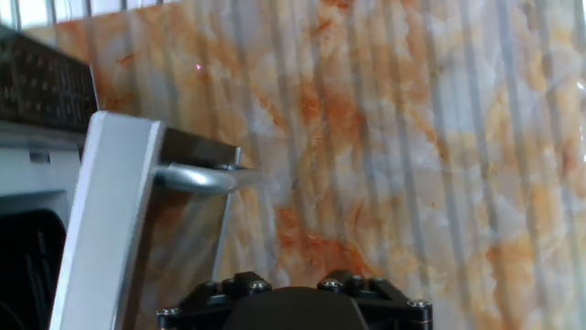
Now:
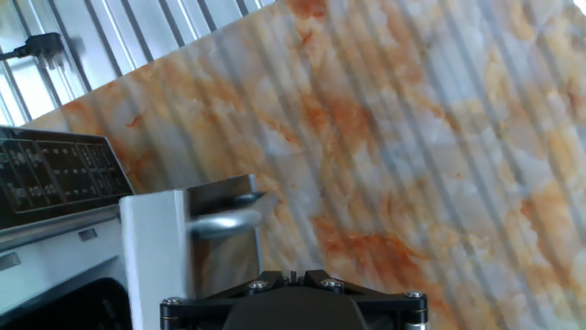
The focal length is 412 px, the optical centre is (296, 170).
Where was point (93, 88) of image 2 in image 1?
[94, 13]
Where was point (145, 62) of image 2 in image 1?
[153, 3]
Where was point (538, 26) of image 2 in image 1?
[553, 80]
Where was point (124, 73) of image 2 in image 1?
[130, 7]
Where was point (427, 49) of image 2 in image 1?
[438, 72]
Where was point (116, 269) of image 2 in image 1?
[62, 201]
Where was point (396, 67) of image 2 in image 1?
[403, 81]
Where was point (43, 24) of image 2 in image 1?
out of view
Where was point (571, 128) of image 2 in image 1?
[557, 188]
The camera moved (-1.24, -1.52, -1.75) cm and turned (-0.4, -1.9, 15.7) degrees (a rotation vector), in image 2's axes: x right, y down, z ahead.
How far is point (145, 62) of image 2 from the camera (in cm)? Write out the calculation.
In image 1: (153, 3)
Lens distortion: small
With the camera's turn undone = (153, 3) rotated by (0.4, 1.9, -15.7) degrees = (128, 44)
Disparity in y = 44 - 62 = -18 px
Pixels from centre = 44 - 170 = -126 px
Depth = (focal length * move down - pixels from centre * move ahead) / disparity = (412 * (-1.52) - (-126) * (-1.75)) / (-18) = (-626.24 - 220.5) / (-18) = -846.74 / (-18) = 47.0 cm
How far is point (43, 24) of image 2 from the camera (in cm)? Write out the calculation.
In image 1: out of view, so can't triangulate
Estimated depth: about 47.4 cm
